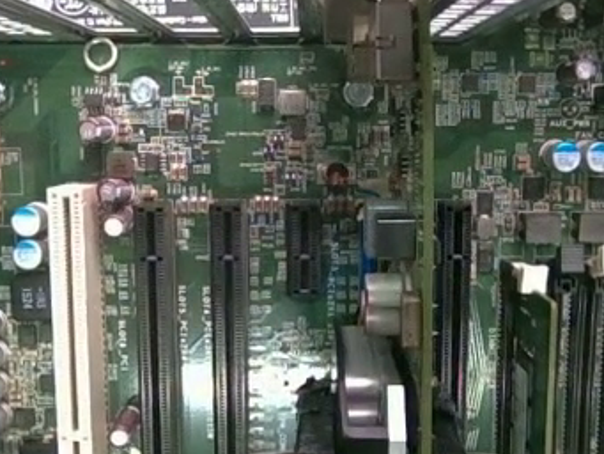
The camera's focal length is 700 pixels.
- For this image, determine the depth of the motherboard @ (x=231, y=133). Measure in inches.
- around 7.5 in
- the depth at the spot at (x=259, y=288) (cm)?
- around 19.7 cm
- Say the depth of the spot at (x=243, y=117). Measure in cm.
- around 19.1 cm
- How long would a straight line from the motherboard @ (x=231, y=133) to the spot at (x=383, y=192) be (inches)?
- around 1.8 in
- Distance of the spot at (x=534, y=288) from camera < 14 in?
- yes
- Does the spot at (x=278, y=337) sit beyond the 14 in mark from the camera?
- no
